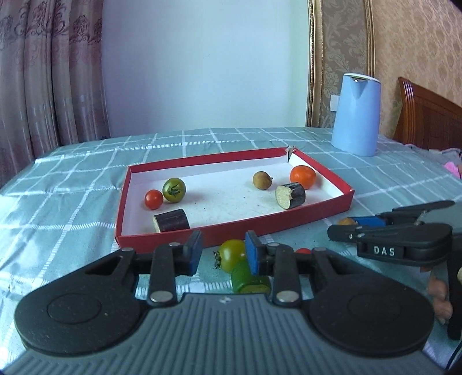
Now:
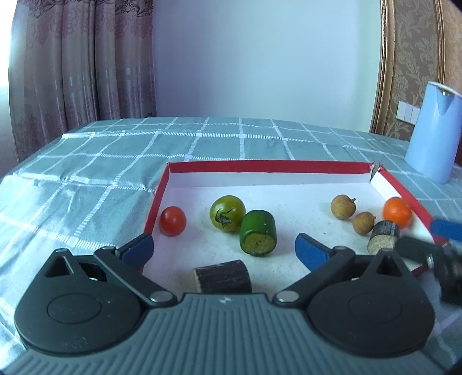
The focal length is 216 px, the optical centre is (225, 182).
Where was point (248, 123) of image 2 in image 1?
[189, 133]
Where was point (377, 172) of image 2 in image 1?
[292, 153]
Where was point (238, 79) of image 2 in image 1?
[181, 96]
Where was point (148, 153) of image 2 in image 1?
[112, 165]
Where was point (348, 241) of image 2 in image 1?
[262, 200]
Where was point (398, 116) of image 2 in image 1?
[331, 108]
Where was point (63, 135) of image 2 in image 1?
[36, 160]
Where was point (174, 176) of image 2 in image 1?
[134, 175]
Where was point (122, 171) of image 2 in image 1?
[94, 179]
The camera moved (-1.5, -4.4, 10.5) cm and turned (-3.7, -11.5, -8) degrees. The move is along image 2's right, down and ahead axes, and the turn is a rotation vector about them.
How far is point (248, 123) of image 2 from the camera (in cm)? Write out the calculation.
In image 1: (189, 133)
Lens distortion: small
With the camera's turn undone = (189, 133) rotated by (3.7, 11.5, 8) degrees = (241, 117)
Parallax in x = 241 - 248 = -7 px, too small to triangulate
Estimated depth ~ 55.3 cm
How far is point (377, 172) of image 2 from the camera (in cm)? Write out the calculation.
In image 1: (292, 153)
Lens distortion: too large to triangulate
Estimated depth ~ 28.7 cm
